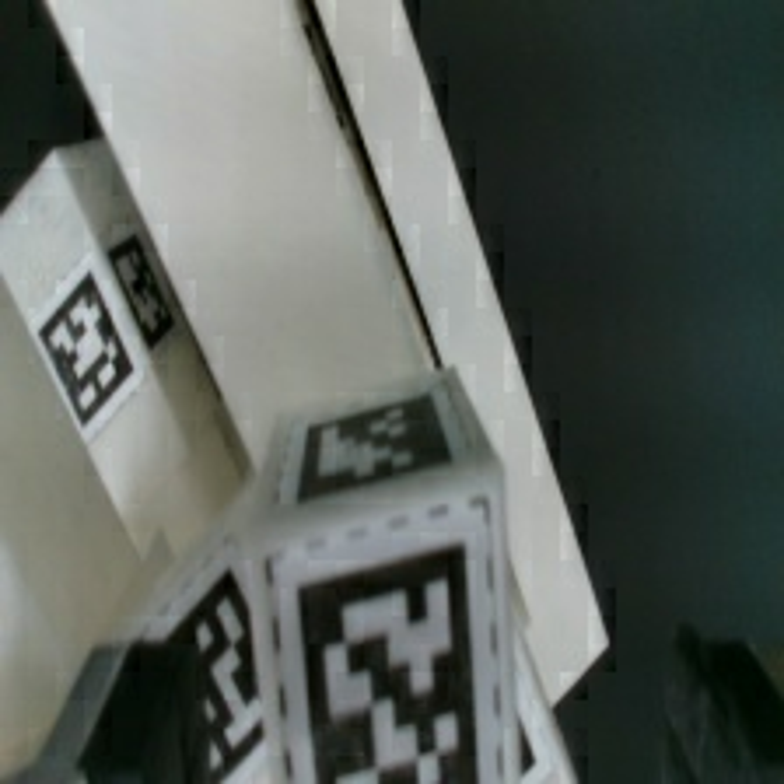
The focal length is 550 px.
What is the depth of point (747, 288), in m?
0.199
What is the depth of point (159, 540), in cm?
13.2
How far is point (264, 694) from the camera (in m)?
0.065
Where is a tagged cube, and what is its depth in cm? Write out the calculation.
Pixel: (379, 544)
Opposite edges: (252, 591), (504, 575)
Span in pixels = √((504 − 252)² + (591 − 575)²) = 253 px
Physical span ≈ 2.9 cm
Distance from the camera = focal length × physical span ÷ span in pixels = 550 × 2.9 ÷ 253 = 6.3 cm
